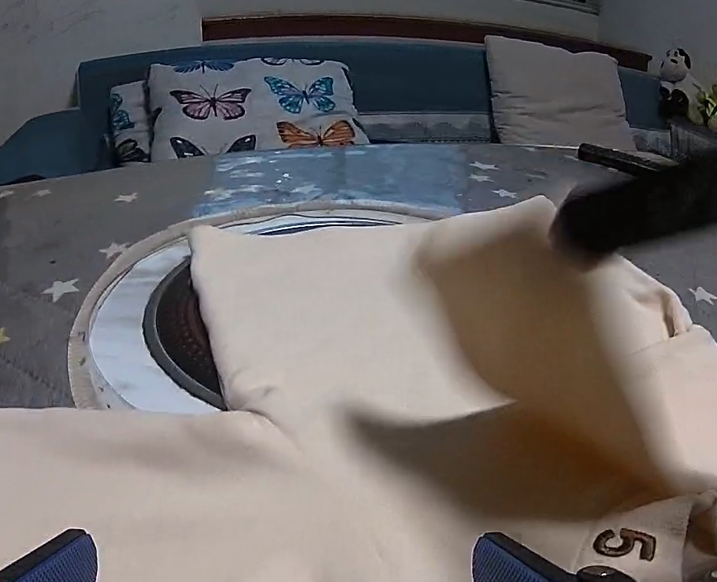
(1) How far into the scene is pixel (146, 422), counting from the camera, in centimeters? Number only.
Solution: 22
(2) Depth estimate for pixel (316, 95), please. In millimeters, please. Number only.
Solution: 1650
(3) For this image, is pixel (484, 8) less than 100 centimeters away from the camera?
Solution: no
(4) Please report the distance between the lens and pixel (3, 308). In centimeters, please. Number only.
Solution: 32
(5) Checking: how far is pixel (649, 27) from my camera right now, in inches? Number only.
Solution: 97
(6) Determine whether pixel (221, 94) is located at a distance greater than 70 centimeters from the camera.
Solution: yes
